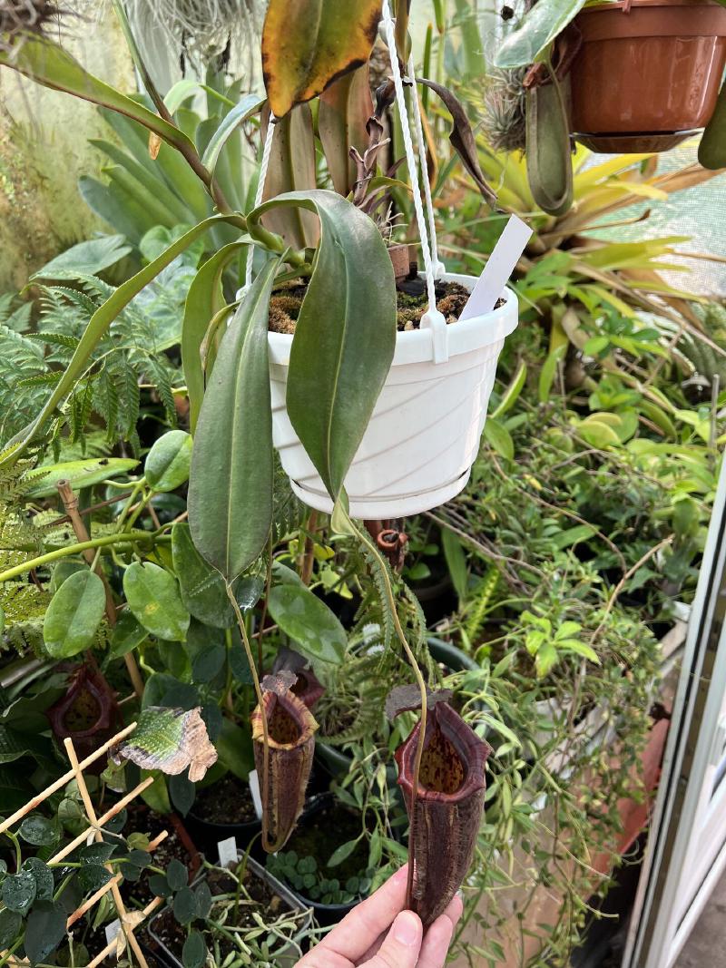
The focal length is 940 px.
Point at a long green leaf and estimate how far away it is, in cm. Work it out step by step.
Position in the image: (237, 441)
Edges: (222, 574), (272, 260)
Size in the image = √((272 − 222)² + (574 − 260)²) = 318 px
True size ≈ 20.0 cm
Distance from the camera = focal length × true size ÷ size in the image = 940 × 20.0 ÷ 318 = 59.1 cm
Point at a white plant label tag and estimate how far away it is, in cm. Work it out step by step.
Position in the image: (497, 268)
Edges: (469, 318), (523, 221)
Size in the image = √((523 − 469)² + (318 − 221)²) = 111 px
True size ≈ 7.7 cm
Distance from the camera = focal length × true size ÷ size in the image = 940 × 7.7 ÷ 111 = 65.2 cm
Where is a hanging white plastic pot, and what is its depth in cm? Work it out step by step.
Position in the image: (407, 418)
Edges: (307, 503), (516, 326)
Size in the image = √((516 − 307)² + (503 − 326)²) = 274 px
True size ≈ 19.6 cm
Distance from the camera = focal length × true size ÷ size in the image = 940 × 19.6 ÷ 274 = 67.2 cm
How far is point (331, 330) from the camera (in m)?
0.567
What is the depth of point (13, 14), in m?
0.517
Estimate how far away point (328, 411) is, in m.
0.571
